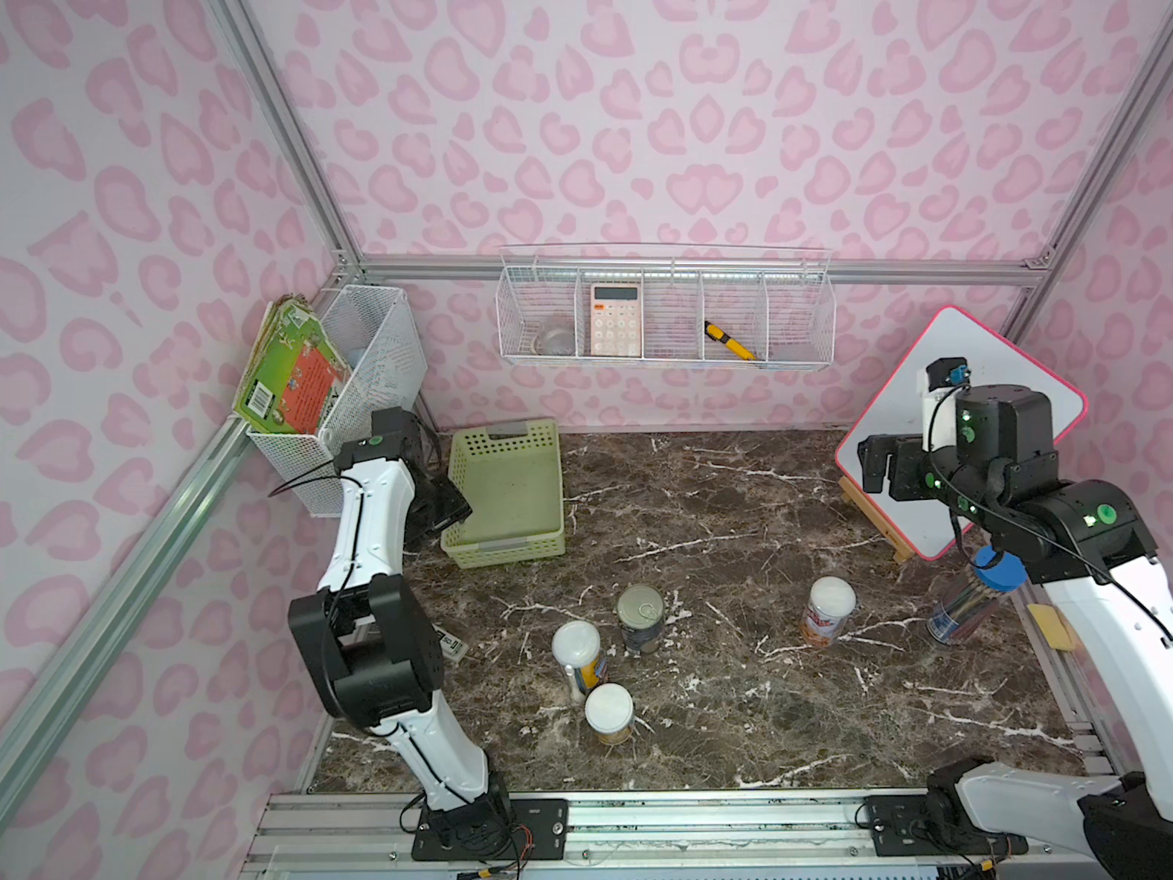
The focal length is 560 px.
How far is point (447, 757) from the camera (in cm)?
58.1
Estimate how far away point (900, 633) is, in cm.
92.9
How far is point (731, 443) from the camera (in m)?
1.210
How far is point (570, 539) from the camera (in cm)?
105.6
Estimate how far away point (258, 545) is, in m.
0.774
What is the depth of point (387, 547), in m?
0.524
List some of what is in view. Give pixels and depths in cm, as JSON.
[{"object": "short orange can white lid", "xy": [609, 706], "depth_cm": 78.7}]
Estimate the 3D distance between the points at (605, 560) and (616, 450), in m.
0.276
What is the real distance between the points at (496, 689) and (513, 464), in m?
0.474
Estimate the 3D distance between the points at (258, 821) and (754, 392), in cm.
108.6
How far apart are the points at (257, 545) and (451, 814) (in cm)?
45.4
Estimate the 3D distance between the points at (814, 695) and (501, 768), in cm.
47.8
